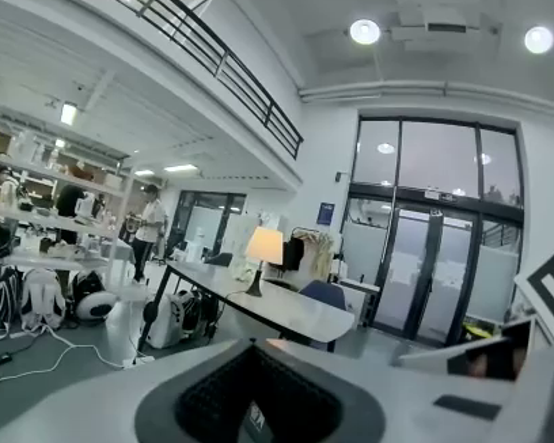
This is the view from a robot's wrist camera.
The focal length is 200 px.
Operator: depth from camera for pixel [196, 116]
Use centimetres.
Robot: 234.7 centimetres
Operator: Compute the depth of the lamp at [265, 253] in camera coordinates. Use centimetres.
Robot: 102.4 centimetres
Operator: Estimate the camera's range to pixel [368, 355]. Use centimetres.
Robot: 218.0 centimetres
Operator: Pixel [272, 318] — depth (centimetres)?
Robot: 74.9 centimetres
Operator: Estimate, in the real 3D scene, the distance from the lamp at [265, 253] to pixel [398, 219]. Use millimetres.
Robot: 3649 millimetres
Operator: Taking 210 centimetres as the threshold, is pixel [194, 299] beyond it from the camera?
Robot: nope
